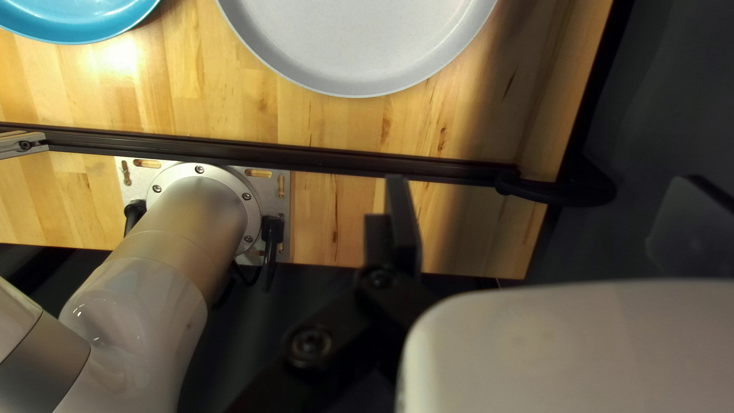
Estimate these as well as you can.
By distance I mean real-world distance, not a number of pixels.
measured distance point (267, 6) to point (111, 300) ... 27.2 centimeters
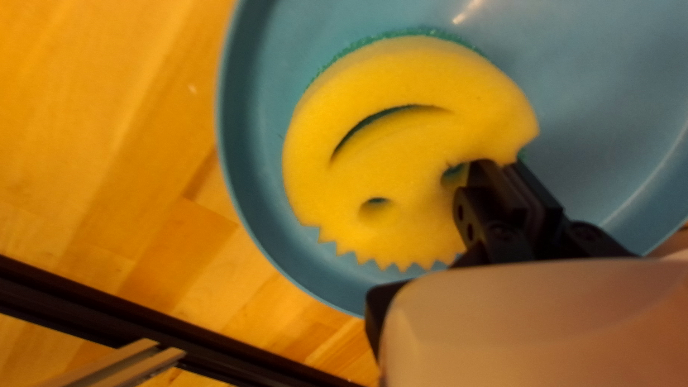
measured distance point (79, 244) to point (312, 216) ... 14.5 centimeters
